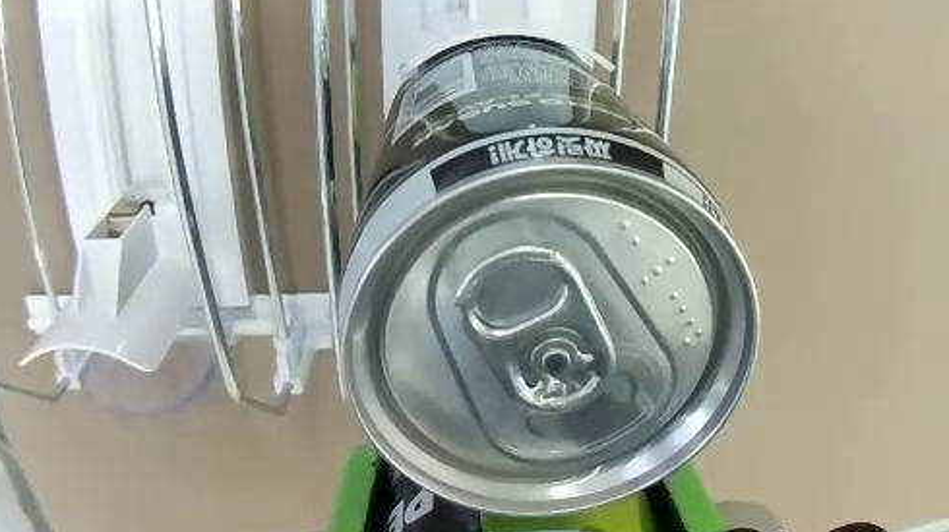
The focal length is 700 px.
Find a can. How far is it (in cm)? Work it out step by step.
Position in the image: (549, 298)
Edge pixels: (359, 230), (755, 343)
Size in pixels = √((755 − 359)² + (343 − 230)²) = 412 px
Actual size ≈ 5.4 cm
Distance = focal length × actual size ÷ size in pixels = 700 × 5.4 ÷ 412 = 9.2 cm
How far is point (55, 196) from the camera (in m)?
0.221
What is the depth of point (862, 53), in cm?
21.9
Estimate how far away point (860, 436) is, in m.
0.301
